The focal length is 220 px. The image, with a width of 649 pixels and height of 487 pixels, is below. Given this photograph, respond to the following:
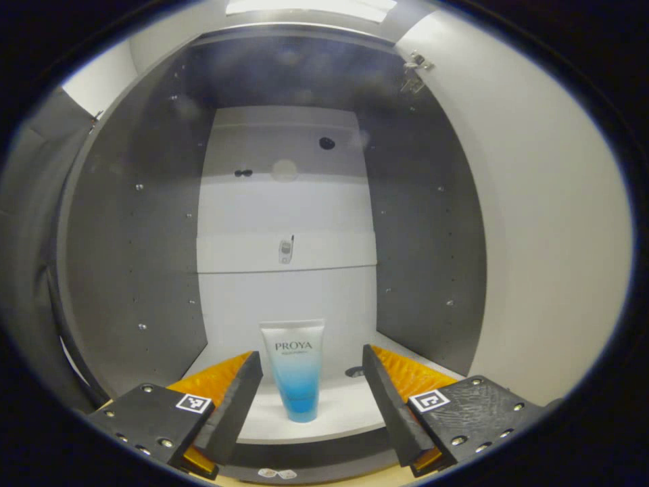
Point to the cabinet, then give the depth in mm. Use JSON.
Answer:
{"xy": [135, 237], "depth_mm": 169}

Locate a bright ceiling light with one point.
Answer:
(311, 7)

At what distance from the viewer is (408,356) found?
0.289m

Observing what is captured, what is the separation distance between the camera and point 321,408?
0.175m

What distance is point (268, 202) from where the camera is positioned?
42.4 cm

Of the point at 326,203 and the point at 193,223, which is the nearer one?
the point at 193,223

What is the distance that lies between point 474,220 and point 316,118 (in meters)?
0.497

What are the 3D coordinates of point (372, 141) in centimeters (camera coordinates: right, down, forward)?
(11.2, -25.8, 42.8)

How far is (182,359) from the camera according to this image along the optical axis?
9.24 inches

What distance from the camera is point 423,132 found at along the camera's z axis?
0.260 m

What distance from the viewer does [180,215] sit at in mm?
302

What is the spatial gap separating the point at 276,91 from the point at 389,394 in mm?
611

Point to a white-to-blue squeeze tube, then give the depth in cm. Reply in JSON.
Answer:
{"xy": [297, 370], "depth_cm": 15.4}

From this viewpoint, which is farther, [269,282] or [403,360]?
[269,282]

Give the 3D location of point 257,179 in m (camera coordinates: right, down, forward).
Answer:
(-0.141, -0.156, 0.428)

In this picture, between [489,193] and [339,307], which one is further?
[339,307]

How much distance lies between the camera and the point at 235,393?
7.9cm

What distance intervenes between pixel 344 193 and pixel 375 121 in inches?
8.14

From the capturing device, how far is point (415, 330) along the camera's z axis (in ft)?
0.993

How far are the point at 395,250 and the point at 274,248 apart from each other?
227 mm
